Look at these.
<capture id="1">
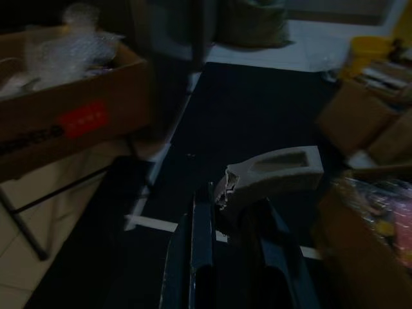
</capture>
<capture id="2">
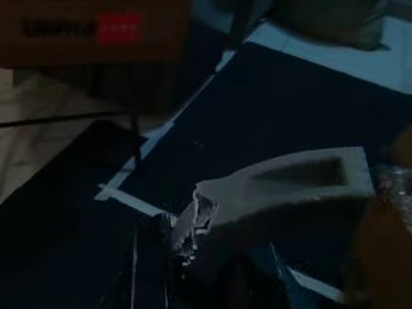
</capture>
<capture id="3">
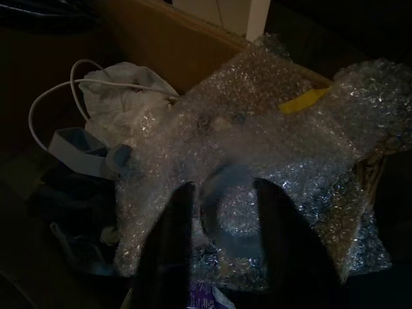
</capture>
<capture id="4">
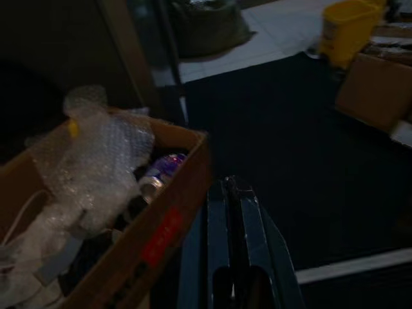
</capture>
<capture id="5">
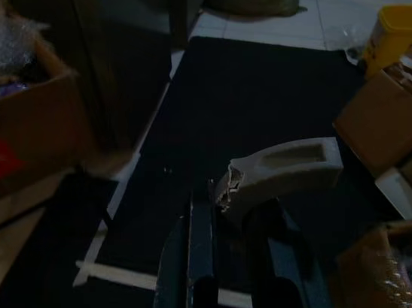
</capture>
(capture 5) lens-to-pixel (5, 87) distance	17.4 inches
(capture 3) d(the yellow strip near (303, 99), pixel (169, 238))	7.6 inches
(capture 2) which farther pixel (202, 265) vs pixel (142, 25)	pixel (142, 25)
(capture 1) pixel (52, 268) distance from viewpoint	31.0 inches
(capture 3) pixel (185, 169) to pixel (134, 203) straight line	2.5 inches
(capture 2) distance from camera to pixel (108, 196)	47.7 inches
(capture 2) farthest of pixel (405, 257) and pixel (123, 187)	pixel (123, 187)
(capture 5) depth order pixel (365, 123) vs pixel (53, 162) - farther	pixel (365, 123)
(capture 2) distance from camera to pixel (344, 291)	43.6 inches
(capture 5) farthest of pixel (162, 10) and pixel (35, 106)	pixel (162, 10)
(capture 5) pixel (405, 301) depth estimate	17.7 inches
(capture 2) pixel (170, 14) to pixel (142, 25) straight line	2.5 inches
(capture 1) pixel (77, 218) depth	35.6 inches
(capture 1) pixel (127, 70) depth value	21.7 inches
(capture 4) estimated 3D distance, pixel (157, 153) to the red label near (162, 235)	6.8 inches
